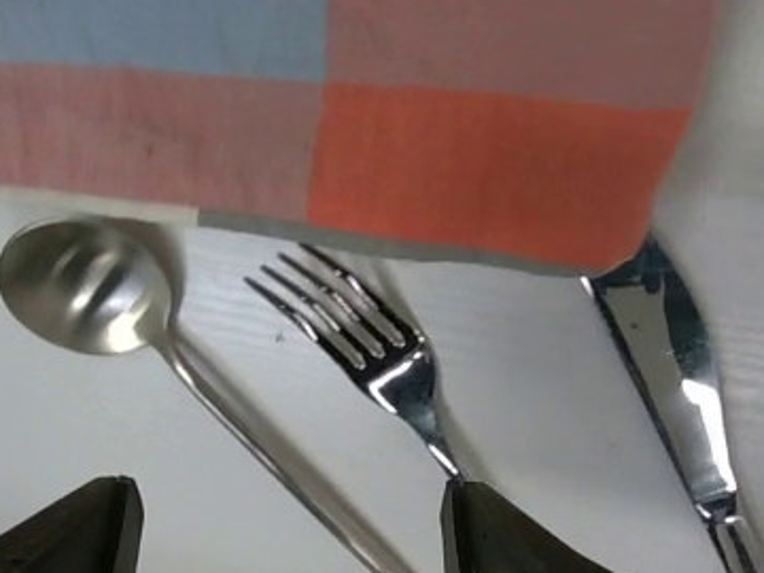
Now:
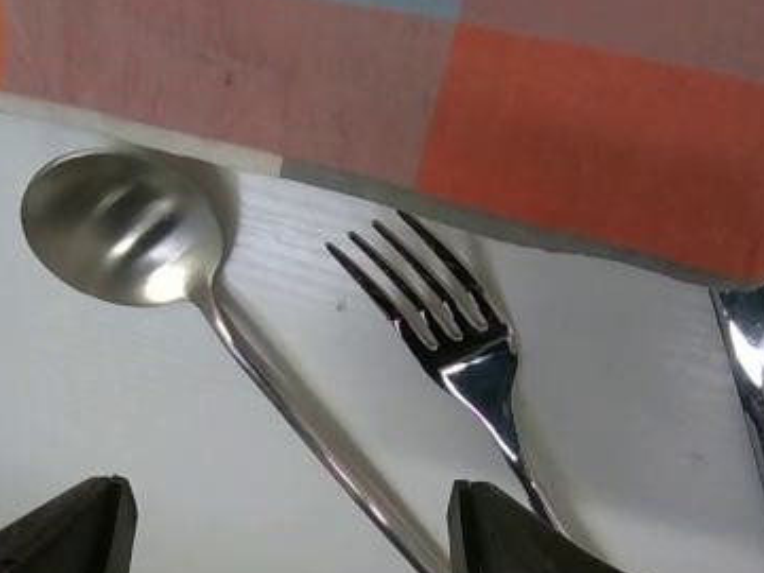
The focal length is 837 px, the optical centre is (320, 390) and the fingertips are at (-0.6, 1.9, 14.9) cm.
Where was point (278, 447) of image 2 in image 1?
[244, 474]
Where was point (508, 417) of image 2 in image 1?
[434, 422]
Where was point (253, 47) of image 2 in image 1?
[167, 122]
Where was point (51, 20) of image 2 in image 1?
[9, 120]
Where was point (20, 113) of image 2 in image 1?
out of view
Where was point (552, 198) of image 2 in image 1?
[414, 216]
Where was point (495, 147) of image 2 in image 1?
[363, 179]
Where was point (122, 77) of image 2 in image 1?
[67, 159]
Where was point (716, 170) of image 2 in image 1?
[546, 175]
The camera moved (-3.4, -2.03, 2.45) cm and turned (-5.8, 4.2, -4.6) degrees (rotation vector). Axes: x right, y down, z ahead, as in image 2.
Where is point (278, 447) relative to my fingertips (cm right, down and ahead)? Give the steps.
In image 1: (244, 474)
Lens distortion: small
Without the rotation = (244, 474) rotated by (5.8, -4.2, 4.6) degrees = (179, 381)
Disparity in x = 179 - 278 = -99 px
Pixels from centre = 179 - 320 = -141 px
Depth = (focal length * move right - pixels from centre * move ahead) / disparity = (837 * (-3.4) - (-141) * 2.45) / (-99) = (-2845.8 - (-345.45)) / (-99) = -2500.35 / (-99) = 25.3 cm
Right of the camera = (x - centre x) * depth / focal length = (278 - 320) * 25.3 / 837 = -1.3 cm
Down from the camera = (y - centre y) * depth / focal length = (447 - 390) * 25.3 / 837 = 1.7 cm
From the fingertips = (right, down, depth) - fingertips = (-1.3, 1.7, 25.3) - (-0.6, 1.9, 14.9) = (-0.7, -0.2, 10.4) cm
Would the fingertips close on that exact spot? no
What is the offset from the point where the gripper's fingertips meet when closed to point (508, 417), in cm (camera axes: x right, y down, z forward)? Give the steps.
In image 1: (434, 422)
Lens distortion: small
Without the rotation = (434, 422) rotated by (5.8, -4.2, 4.6) degrees = (373, 344)
Disparity in x = 373 - 508 = -135 px
Pixels from centre = 373 - 320 = 53 px
Depth = (focal length * move right - pixels from centre * move ahead) / disparity = (837 * (-3.4) - 53 * 2.45) / (-135) = (-2845.8 - 129.85) / (-135) = -2975.65 / (-135) = 22.0 cm
Right of the camera = (x - centre x) * depth / focal length = (508 - 320) * 22.0 / 837 = 4.9 cm
Down from the camera = (y - centre y) * depth / focal length = (417 - 390) * 22.0 / 837 = 0.7 cm
From the fingertips = (right, down, depth) - fingertips = (4.9, 0.7, 22.0) - (-0.6, 1.9, 14.9) = (5.5, -1.2, 7.1) cm
Would the fingertips close on that exact spot? no
